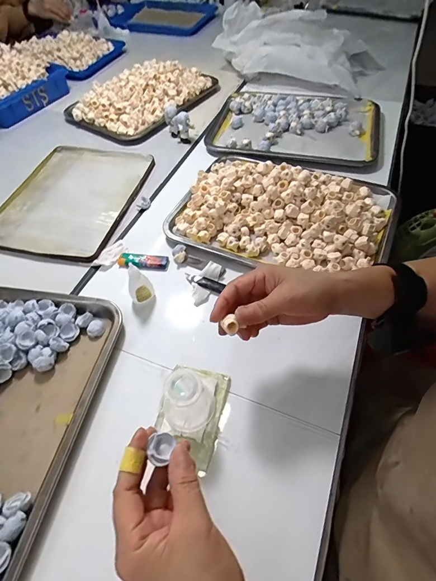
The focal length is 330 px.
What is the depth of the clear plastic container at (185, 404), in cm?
35.6
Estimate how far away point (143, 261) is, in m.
0.532
